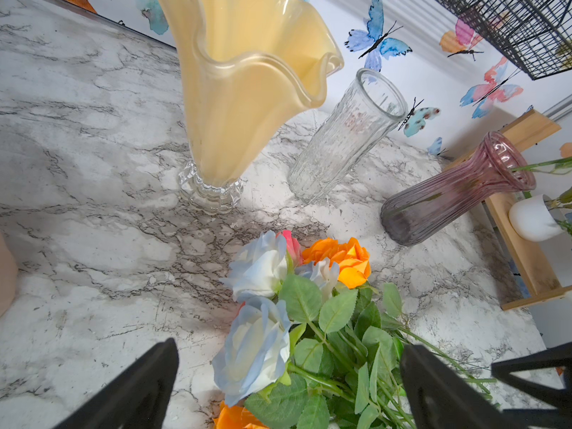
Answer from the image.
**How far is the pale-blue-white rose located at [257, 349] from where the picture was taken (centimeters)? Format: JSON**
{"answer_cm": 17.8}

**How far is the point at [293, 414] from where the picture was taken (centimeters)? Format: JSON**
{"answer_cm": 21.3}

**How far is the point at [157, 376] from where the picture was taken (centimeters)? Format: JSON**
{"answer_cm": 8.6}

